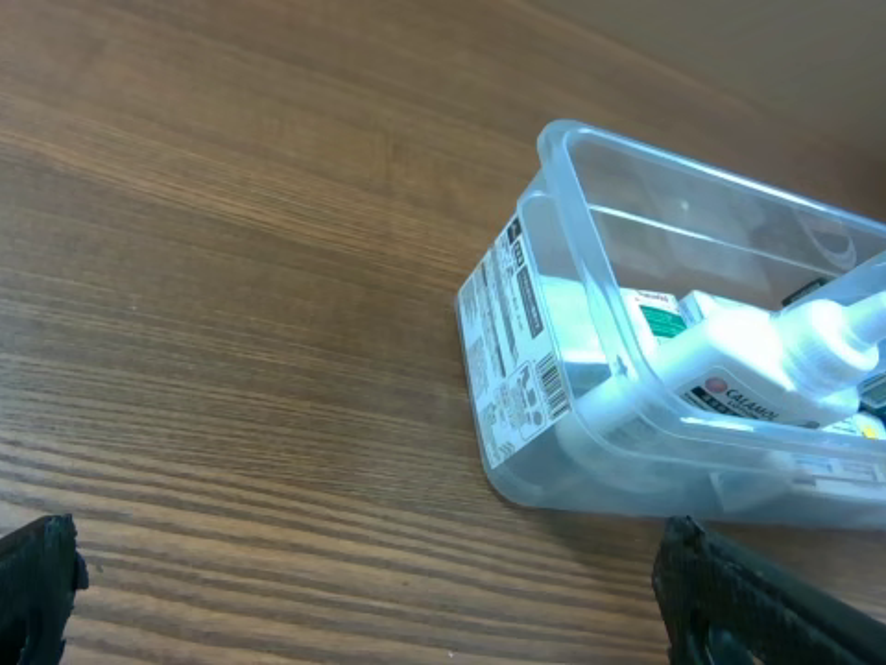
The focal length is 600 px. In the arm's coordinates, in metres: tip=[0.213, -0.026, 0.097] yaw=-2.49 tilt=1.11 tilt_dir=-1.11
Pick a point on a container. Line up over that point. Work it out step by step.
Container: at (573, 444)
Spot straight below the gripper: (235, 645)
Offset right in the picture: about 0.093 m
Offset up in the picture: about 0.057 m
Picture right, in the arm's axes = (cos(yaw), sin(yaw)) = (cos(-2.49), sin(-2.49)) = (-0.795, -0.606)
Picture up, in the arm's axes = (-sin(yaw), cos(yaw)) = (0.606, -0.795)
Move = offset right * picture right + offset up * picture up = 0.093 * (-0.795, -0.606) + 0.057 * (0.606, -0.795) = (-0.039, -0.102) m
Target = tip + move = (0.213, -0.026) + (-0.039, -0.102) = (0.174, -0.128) m
Length of the move = sqrt((-0.039)^2 + (-0.102)^2) = 0.109 m
Lined up before the move (within 0.02 m)? 0.109 >= 0.02, so no
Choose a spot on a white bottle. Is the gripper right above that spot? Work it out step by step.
White bottle: at (757, 361)
Spot straight below the gripper: (235, 645)
Offset right in the picture: about 0.137 m
Offset up in the picture: about 0.075 m
Picture right, in the arm's axes = (cos(yaw), sin(yaw)) = (cos(-2.49), sin(-2.49)) = (-0.795, -0.606)
Picture up, in the arm's axes = (-sin(yaw), cos(yaw)) = (0.606, -0.795)
Move = offset right * picture right + offset up * picture up = 0.137 * (-0.795, -0.606) + 0.075 * (0.606, -0.795) = (-0.063, -0.143) m
Target = tip + move = (0.213, -0.026) + (-0.063, -0.143) = (0.150, -0.169) m
Length of the move = sqrt((-0.063)^2 + (-0.143)^2) = 0.156 m
Lined up (within 0.02 m)? 0.156 >= 0.02, so no
